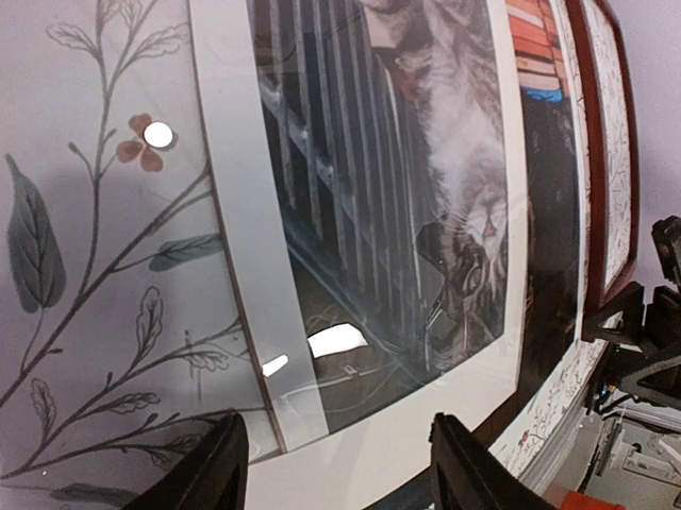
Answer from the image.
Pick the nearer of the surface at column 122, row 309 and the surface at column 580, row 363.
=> The surface at column 122, row 309
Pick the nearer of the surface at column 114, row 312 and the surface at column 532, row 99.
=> The surface at column 114, row 312
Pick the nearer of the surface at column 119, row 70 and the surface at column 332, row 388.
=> The surface at column 119, row 70
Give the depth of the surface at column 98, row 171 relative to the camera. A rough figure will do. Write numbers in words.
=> Seven centimetres
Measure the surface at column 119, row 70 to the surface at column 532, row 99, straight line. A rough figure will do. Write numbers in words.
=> Twenty-one centimetres
